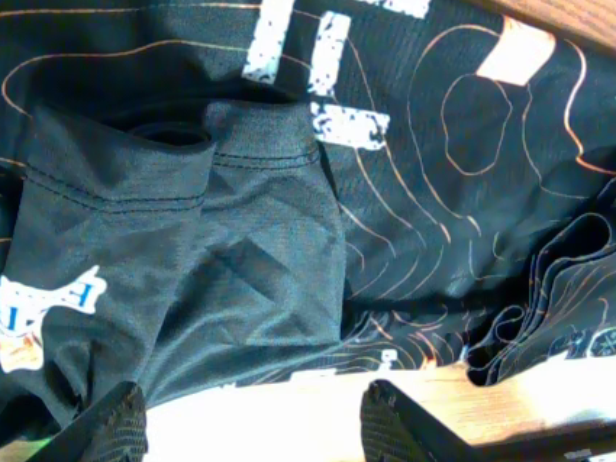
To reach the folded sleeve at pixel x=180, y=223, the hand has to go left.
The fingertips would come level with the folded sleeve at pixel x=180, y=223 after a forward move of 5.1 centimetres.
